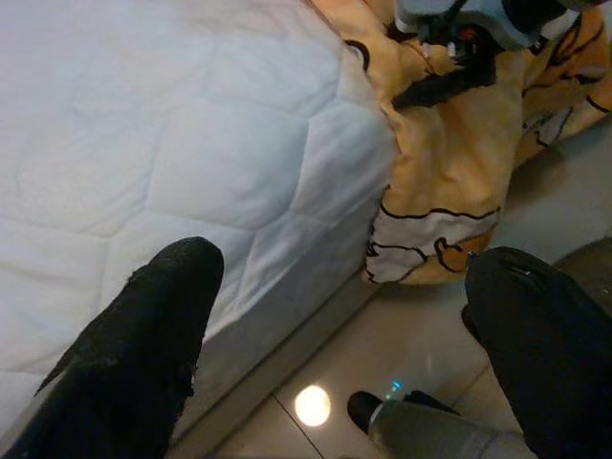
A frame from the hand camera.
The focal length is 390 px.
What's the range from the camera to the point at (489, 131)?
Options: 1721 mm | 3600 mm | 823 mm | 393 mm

393 mm

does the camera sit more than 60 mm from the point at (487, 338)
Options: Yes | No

Yes

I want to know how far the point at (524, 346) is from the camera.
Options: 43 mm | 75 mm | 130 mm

75 mm

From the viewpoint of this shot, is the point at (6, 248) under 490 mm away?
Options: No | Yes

Yes

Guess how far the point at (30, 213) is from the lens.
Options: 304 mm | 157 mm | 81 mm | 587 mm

304 mm

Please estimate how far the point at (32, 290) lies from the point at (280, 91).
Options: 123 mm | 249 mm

249 mm

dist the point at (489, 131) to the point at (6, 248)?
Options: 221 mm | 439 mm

439 mm

